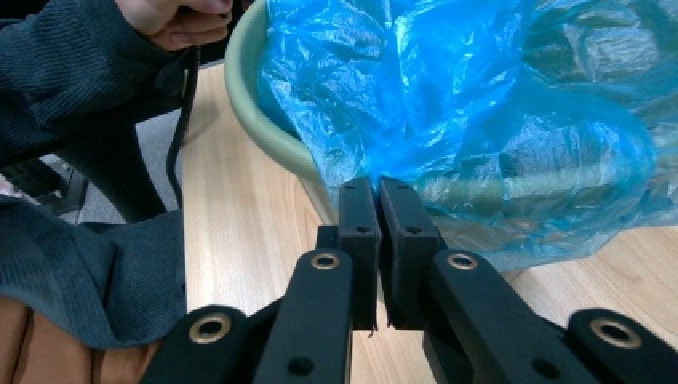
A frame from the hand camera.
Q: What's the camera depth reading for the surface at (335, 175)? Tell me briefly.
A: Depth: 11.6 centimetres.
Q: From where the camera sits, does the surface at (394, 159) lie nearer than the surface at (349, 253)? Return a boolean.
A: False
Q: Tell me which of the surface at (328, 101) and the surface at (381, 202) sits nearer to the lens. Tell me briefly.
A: The surface at (381, 202), I think.
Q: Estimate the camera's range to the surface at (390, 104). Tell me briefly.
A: I'd estimate 14.4 centimetres.
